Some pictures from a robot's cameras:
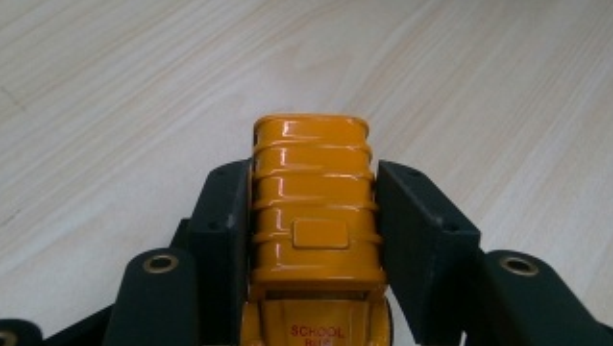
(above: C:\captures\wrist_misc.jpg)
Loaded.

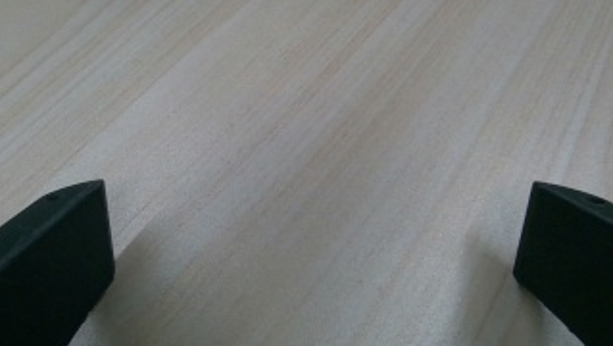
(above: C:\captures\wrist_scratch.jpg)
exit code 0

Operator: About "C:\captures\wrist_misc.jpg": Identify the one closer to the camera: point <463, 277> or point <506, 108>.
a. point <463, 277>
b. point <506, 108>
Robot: a
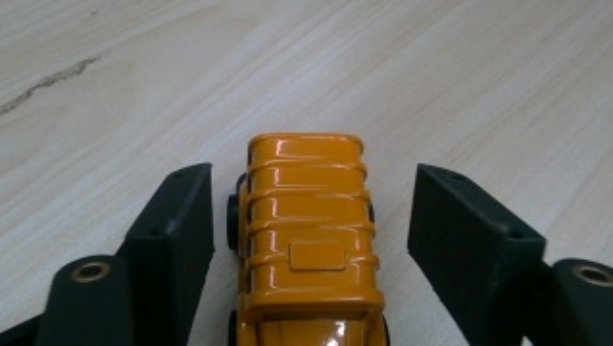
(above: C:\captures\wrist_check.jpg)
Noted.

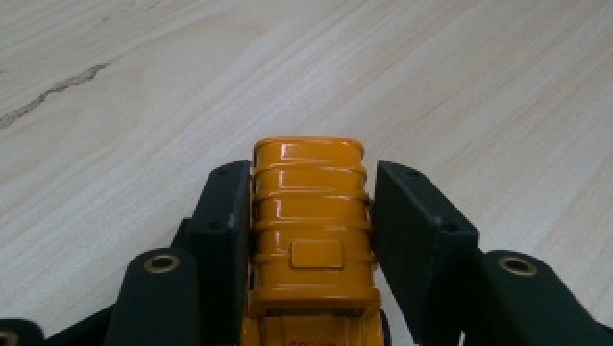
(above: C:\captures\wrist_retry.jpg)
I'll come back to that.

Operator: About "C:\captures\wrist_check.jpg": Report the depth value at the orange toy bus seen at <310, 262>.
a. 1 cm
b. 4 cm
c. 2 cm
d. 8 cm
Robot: d
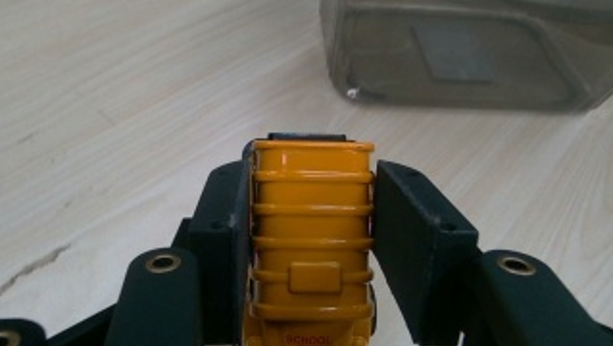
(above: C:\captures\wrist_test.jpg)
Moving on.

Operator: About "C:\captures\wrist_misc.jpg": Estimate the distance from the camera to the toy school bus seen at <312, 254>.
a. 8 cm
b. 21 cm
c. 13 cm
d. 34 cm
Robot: a
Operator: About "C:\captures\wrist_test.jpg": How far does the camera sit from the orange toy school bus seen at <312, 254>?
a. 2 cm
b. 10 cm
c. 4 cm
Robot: b
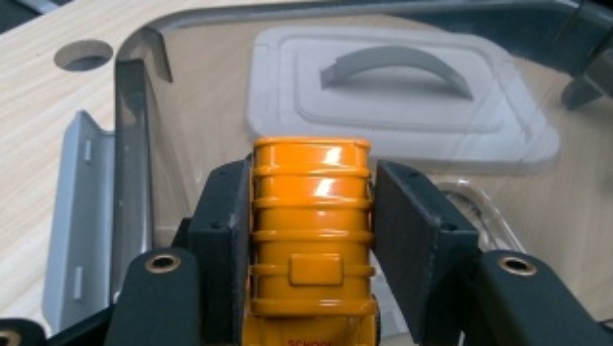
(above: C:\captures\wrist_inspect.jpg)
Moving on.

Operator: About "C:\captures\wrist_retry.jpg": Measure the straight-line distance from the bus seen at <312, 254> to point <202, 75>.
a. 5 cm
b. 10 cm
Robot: b
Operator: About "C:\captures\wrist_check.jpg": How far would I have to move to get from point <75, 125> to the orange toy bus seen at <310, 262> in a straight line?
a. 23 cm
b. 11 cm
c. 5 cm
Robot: b
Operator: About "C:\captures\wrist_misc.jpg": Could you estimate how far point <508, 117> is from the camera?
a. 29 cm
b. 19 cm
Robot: b
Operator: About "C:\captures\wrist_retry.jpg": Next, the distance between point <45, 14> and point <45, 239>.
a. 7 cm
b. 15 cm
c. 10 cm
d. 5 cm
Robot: c
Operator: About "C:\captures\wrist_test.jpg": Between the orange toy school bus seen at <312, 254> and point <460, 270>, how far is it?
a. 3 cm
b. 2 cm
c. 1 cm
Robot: a
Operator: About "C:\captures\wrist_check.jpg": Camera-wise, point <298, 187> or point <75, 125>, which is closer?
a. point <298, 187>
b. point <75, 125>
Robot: a
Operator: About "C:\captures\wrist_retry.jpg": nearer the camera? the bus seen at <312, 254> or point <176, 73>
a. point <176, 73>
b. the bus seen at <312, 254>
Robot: b
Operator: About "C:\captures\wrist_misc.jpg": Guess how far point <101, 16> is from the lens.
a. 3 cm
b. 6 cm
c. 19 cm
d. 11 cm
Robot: c
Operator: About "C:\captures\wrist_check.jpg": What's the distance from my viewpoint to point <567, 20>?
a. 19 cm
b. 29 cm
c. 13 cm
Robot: a
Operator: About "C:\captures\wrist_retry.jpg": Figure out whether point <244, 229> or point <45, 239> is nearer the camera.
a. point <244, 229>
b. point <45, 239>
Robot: a
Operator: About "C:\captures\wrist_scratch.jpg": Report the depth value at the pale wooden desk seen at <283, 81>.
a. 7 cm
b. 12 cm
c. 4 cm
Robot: b
